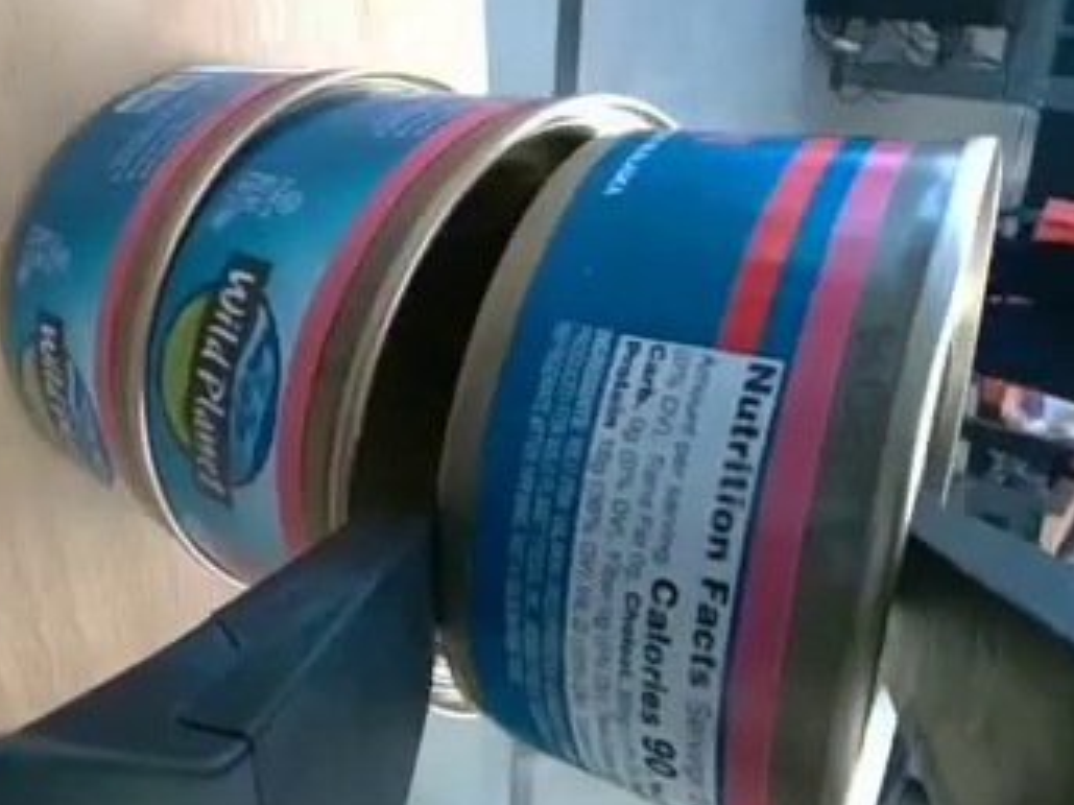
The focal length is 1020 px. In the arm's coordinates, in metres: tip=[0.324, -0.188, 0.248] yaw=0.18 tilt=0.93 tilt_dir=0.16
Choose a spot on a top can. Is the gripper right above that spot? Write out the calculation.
Top can: at (724, 480)
Going straight down, the gripper lands at: (101, 323)
Error right in the picture ≈ -0.010 m (measured in the arm's xy plane; from this camera angle, the point appears right of the landing spot)
Error up in the picture ≈ 0.014 m (measured in the arm's xy plane; from this camera angle, the point appears below the landing spot)
Picture right, in the arm's axes = (cos(yaw), sin(yaw)) = (cos(0.18), sin(0.18)) = (0.984, 0.179)
Picture up, in the arm's axes = (-sin(yaw), cos(yaw)) = (-0.179, 0.984)
Move = error right · picture right + error up · picture up = -0.010 · (0.984, 0.179) + 0.014 · (-0.179, 0.984) = (-0.012, 0.012) m
Goal = tip + move = (0.324, -0.188) + (-0.012, 0.012) = (0.312, -0.176) m
Length of the move = √((-0.012)² + 0.012²) = 0.017 m
Lined up (within 0.02 m)? 0.017 < 0.02, so yes
